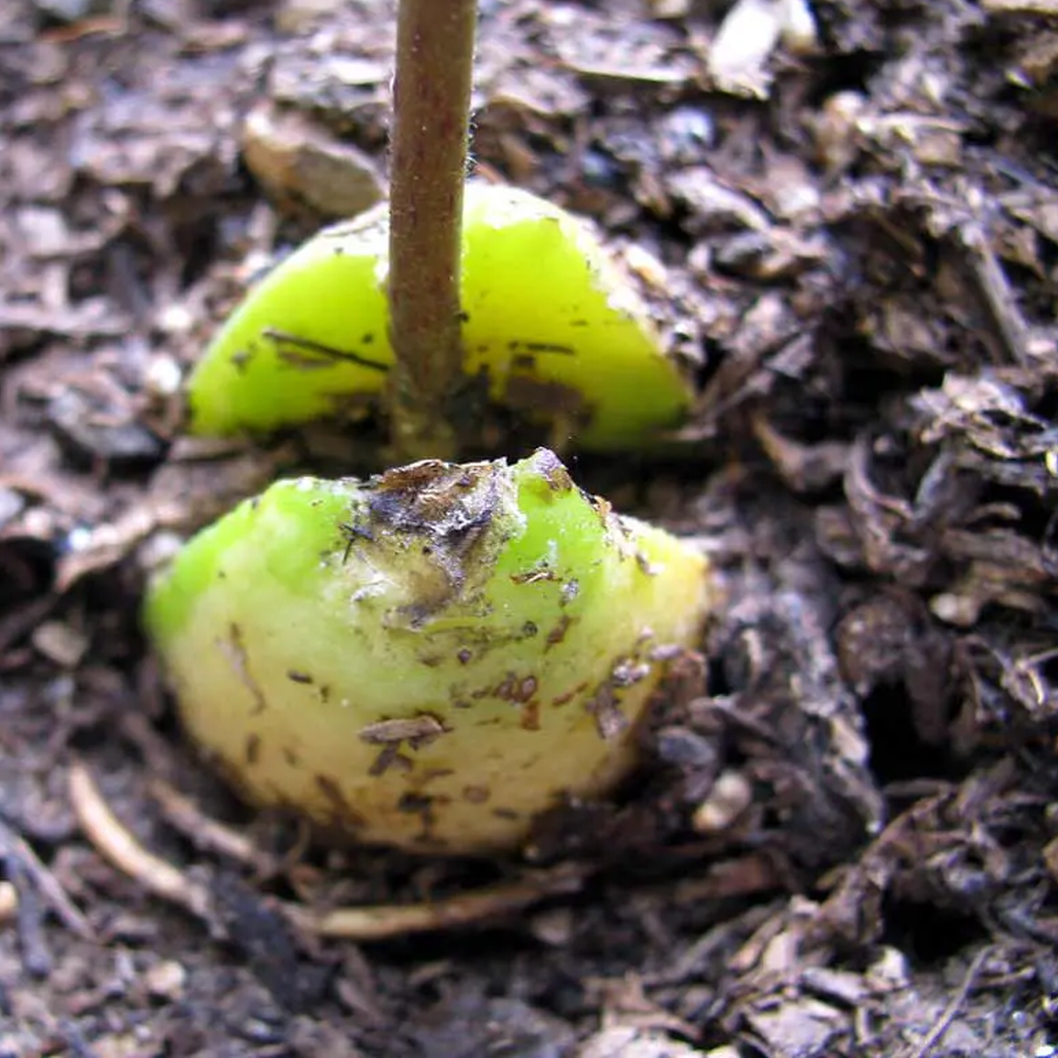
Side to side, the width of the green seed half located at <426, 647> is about 0.031 metres.
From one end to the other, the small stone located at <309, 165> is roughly 0.011 metres.
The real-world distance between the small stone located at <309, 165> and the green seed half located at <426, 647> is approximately 0.042 metres.
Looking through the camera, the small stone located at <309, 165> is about 0.133 metres away.
